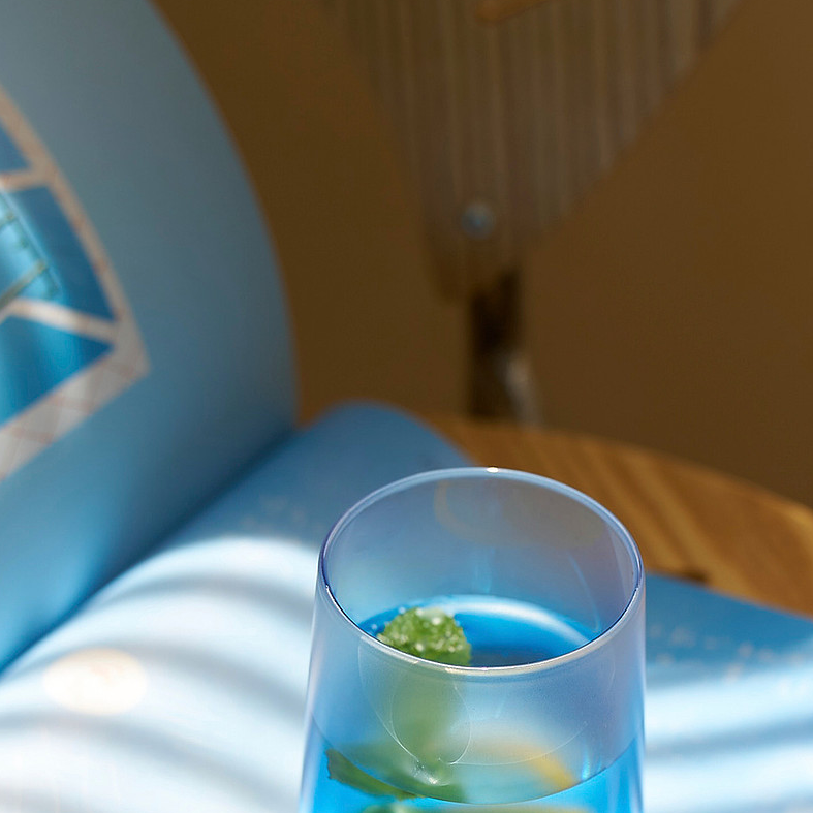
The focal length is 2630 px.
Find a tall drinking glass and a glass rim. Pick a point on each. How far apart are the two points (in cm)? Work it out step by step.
Tall drinking glass: at (473, 754), depth ≈ 53.9 cm
Glass rim: at (476, 476), depth ≈ 59.8 cm
Difference in the image plane ≈ 6.3 cm
Depth difference = 59.8 - 53.9 = 5.9 cm
Total distance = sqrt(difference in the image plane^2 + depth difference^2) = sqrt(6.3^2 + 5.9^2) = 8.6 cm
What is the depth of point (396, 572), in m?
0.597
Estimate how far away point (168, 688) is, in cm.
65.4
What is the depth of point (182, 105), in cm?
71.8
